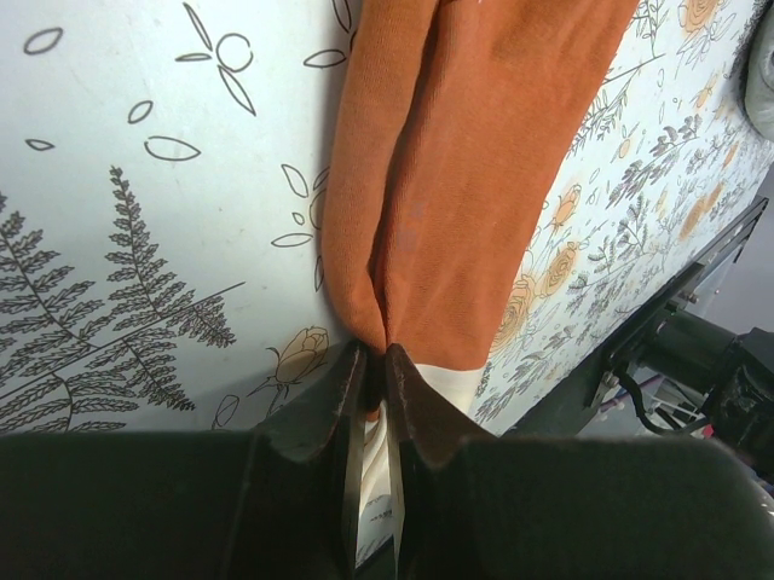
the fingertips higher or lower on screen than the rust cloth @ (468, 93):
lower
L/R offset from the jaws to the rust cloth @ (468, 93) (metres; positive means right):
+0.023
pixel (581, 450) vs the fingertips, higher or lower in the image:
lower
